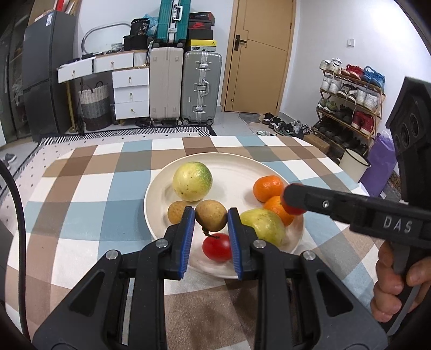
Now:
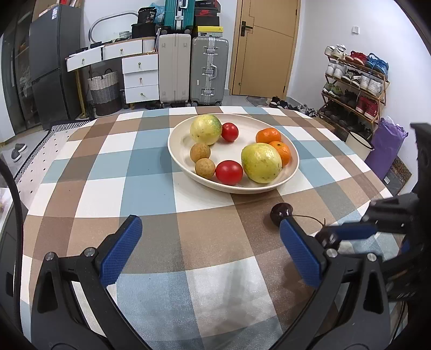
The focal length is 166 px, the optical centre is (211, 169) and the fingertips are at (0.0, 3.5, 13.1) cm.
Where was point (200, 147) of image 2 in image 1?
[183, 207]
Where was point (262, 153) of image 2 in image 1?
[262, 227]
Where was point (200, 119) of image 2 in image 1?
[184, 171]
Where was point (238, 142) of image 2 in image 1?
[232, 190]
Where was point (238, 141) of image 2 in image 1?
[232, 189]
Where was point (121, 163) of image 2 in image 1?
[95, 217]
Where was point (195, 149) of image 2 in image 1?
[176, 211]
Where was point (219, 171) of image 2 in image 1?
[207, 248]
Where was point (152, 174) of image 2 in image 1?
[127, 241]
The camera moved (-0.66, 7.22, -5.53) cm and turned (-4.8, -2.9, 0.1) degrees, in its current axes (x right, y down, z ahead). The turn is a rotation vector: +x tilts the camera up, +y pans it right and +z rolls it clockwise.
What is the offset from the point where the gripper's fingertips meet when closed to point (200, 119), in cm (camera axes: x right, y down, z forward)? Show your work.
In image 1: (184, 171)
Lens distortion: small
Corrected for the turn = (184, 171) rotated by (4.8, 2.9, -0.1) degrees = (193, 157)
Parallax in y = 157 - 119 = 38 px
Pixels from centre = 157 - 169 = -12 px
Depth = (focal length * move down - pixels from centre * move ahead) / parallax = (166 * 7.22 - (-12) * (-5.53)) / 38 = (1198.52 - 66.36) / 38 = 1132.16 / 38 = 29.8 cm
Right of the camera ≈ -2.1 cm
Down from the camera ≈ -9.2 cm
From the fingertips = (right, down, depth) - fingertips = (-2.1, -9.2, 29.8) - (0.0, 3.5, 13.1) = (-2.1, -12.7, 16.7) cm
Between the fingers? no
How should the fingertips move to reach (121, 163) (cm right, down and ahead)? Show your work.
In image 1: (95, 217)
Lens distortion: too large to triangulate
Depth by eye ≈ 27.2 cm
Right of the camera ≈ -16.4 cm
Down from the camera ≈ -1.2 cm
From the fingertips = (right, down, depth) - fingertips = (-16.4, -1.2, 27.2) - (0.0, 3.5, 13.1) = (-16.4, -4.7, 14.1) cm
Between the fingers? no
